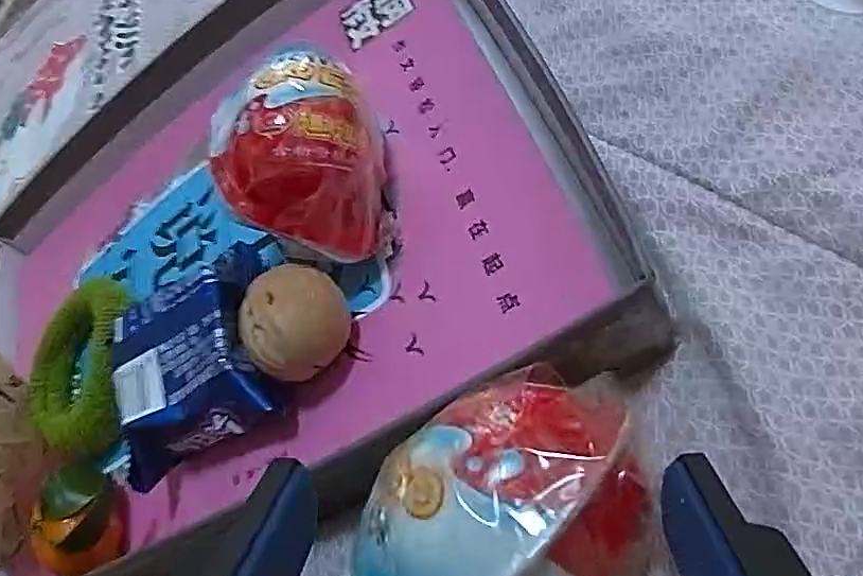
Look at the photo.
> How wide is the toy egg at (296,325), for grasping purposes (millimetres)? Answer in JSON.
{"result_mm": 31}
